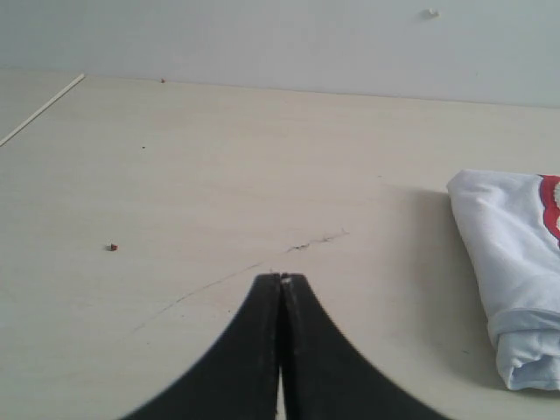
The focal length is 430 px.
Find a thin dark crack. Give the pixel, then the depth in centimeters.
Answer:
(302,247), 38.7 centimeters

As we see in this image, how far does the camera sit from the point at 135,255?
37.1 cm

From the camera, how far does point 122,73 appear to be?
2.276ft

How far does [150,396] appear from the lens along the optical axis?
0.271 meters

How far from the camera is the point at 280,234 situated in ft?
1.311

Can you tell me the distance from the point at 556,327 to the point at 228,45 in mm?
543

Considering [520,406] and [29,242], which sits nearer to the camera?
[520,406]

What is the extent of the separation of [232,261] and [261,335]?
0.290m

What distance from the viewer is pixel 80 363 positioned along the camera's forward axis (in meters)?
0.287

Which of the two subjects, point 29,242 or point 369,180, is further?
point 369,180

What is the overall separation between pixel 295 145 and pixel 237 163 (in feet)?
0.272

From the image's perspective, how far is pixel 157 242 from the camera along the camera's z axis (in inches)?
15.14

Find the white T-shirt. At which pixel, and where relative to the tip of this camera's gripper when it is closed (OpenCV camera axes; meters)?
(512, 254), offset (0.180, 0.017, 0.218)

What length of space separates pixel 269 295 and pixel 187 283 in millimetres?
261

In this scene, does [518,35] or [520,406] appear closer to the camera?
[520,406]

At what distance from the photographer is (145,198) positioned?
0.438 meters

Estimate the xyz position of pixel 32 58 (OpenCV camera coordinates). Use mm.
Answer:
(-391, -211, 693)

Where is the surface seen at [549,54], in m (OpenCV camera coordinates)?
(0.385, -0.194, 0.619)

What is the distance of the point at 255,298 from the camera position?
9.9cm
